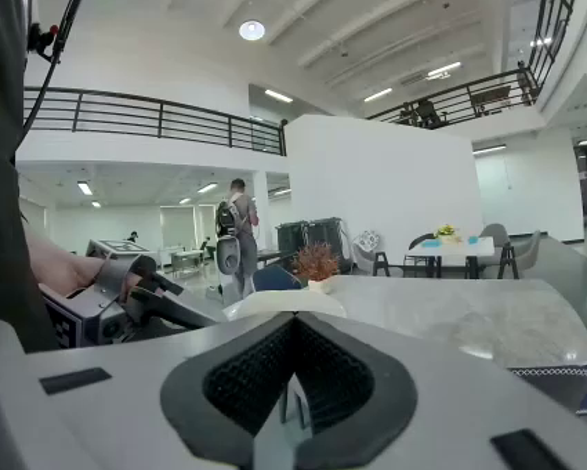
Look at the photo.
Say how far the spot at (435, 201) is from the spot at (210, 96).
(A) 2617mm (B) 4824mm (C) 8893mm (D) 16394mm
(B) 4824mm
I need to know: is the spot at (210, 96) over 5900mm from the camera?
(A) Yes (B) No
(B) No
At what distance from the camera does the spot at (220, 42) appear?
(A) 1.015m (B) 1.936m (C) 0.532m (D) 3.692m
(D) 3.692m
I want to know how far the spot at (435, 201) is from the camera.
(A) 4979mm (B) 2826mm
(B) 2826mm
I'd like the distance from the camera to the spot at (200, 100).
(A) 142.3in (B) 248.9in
(A) 142.3in
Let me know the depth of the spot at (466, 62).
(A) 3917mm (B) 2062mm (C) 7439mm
(A) 3917mm
